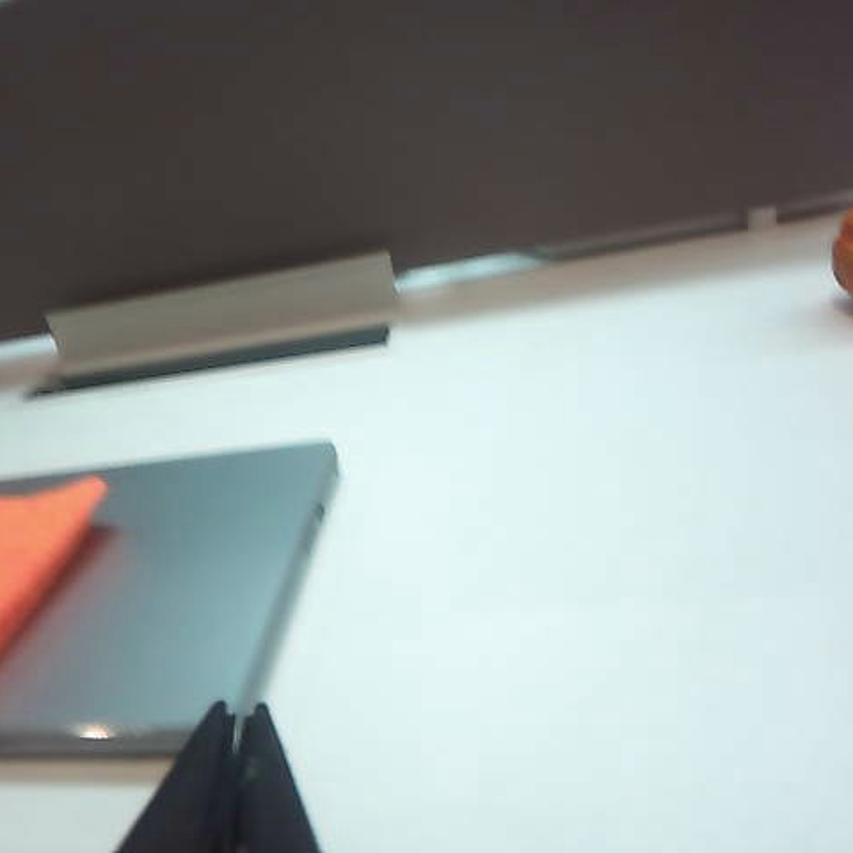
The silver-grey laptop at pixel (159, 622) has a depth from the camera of thirty-eight centimetres.
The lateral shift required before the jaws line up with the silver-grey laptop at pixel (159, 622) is seven centimetres to the left.
